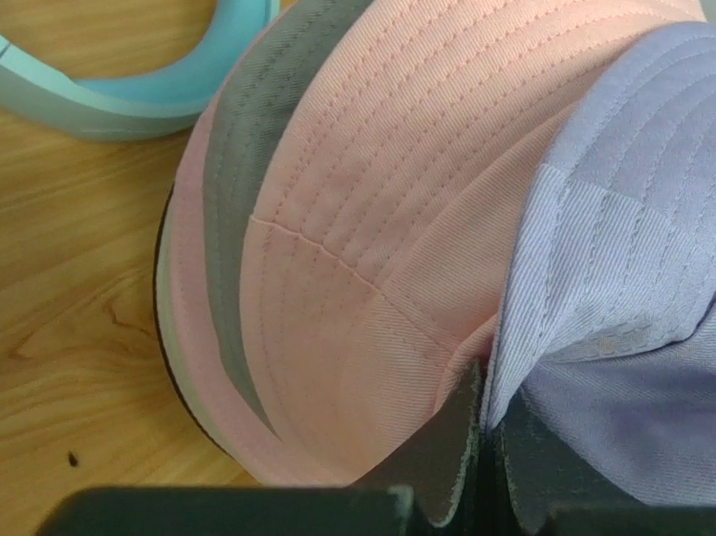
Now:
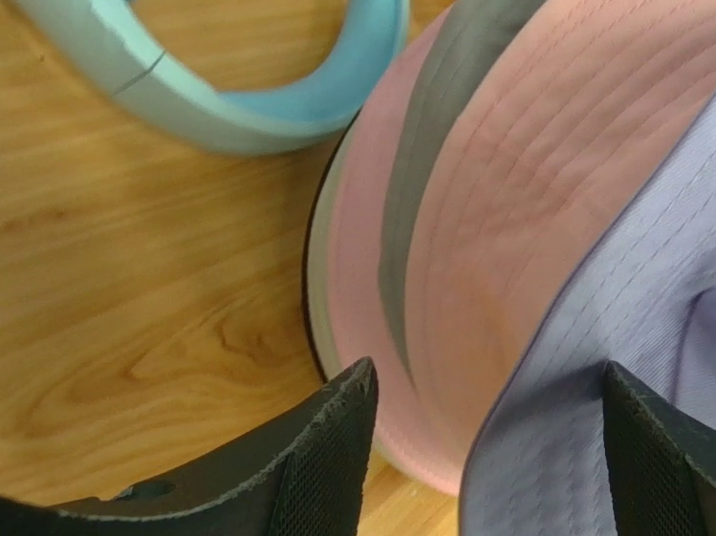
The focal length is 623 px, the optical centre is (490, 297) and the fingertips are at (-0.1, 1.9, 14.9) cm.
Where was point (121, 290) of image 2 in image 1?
[2, 275]
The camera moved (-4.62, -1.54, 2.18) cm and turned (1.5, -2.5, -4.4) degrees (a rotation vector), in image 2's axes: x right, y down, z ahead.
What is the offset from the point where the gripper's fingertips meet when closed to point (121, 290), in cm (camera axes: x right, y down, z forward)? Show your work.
In image 1: (2, 275)
Lens distortion: small
With the camera's turn undone = (2, 275) rotated by (-1.5, 2.5, 4.4) degrees = (47, 257)
Disparity in x = 47 − 121 = -74 px
Pixels from centre = 47 − 490 = -443 px
Depth = (focal length × move right − pixels from centre × move ahead) ÷ disparity = (623 × (-4.62) − (-443) × 2.18) ÷ (-74) = (-2878.26 − (-965.74)) ÷ (-74) = -1912.52 ÷ (-74) = 25.8 cm
Right of the camera = (x − centre x) × depth ÷ focal length = (121 − 490) × 25.8 ÷ 623 = -15.3 cm
Down from the camera = (y − centre y) × depth ÷ focal length = (290 − 297) × 25.8 ÷ 623 = -0.3 cm
Offset = (right, down, depth) − fingertips = (-15.3, -0.3, 25.8) − (-0.1, 1.9, 14.9) = (-15.2, -2.2, 10.9) cm
Between the fingers? no
